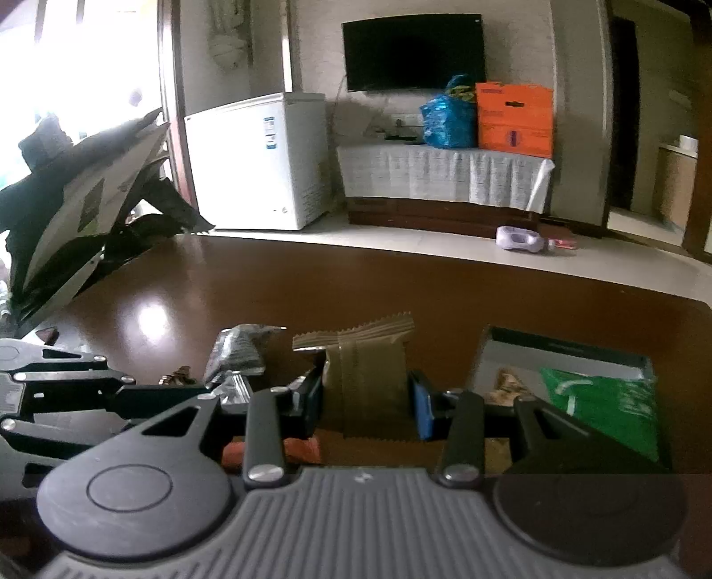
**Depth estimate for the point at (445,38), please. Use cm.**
About 163.4 cm

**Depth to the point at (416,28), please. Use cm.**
About 165.5 cm

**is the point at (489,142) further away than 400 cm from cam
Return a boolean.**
False

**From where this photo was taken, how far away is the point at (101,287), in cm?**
About 55.0 cm

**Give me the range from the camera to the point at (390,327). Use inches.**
About 5.6 in

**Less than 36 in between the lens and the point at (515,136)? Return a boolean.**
False

